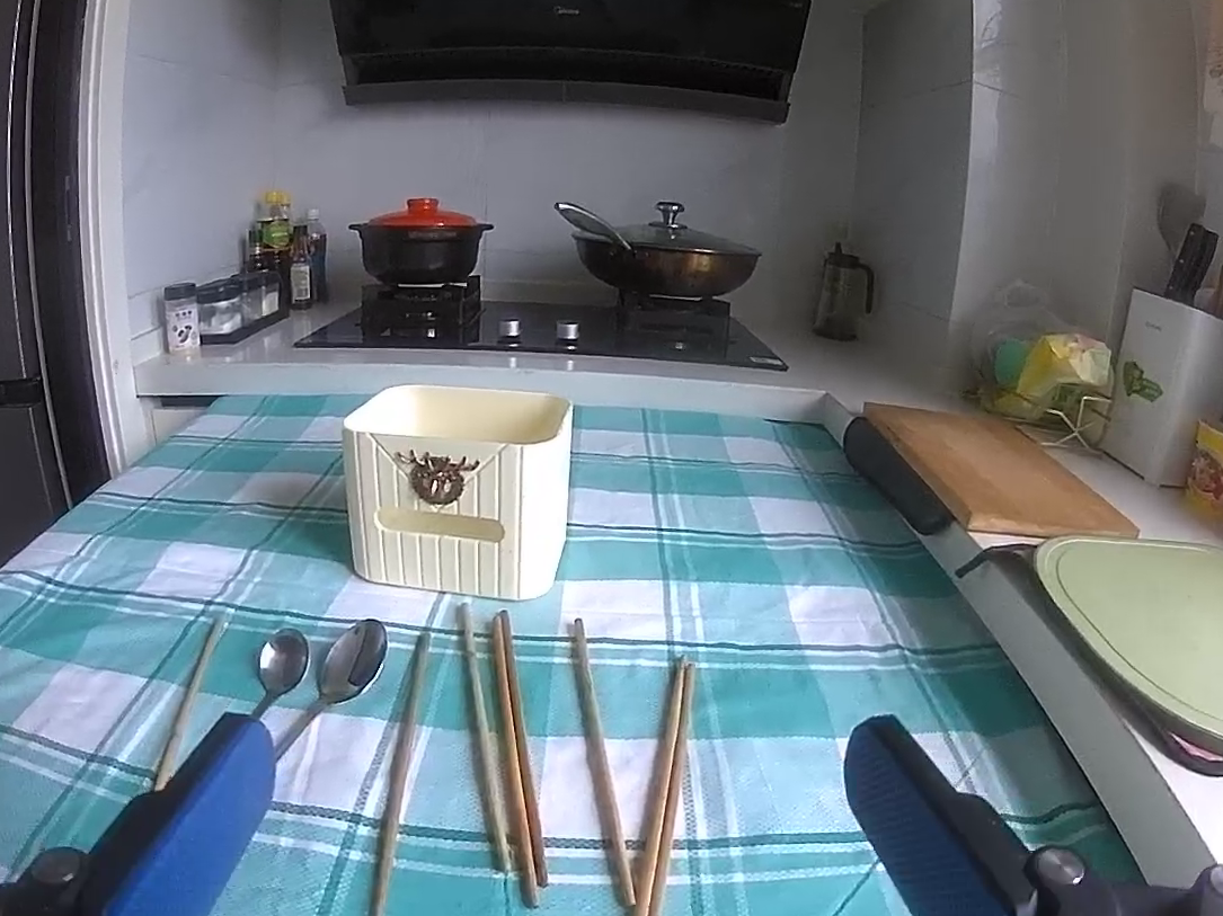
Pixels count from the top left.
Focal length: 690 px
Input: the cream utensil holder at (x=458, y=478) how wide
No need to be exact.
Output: Around 0.17 metres across.
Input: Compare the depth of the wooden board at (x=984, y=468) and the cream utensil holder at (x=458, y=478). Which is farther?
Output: That would be the wooden board.
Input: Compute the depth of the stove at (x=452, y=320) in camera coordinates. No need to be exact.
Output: Somewhere near 1.12 metres.
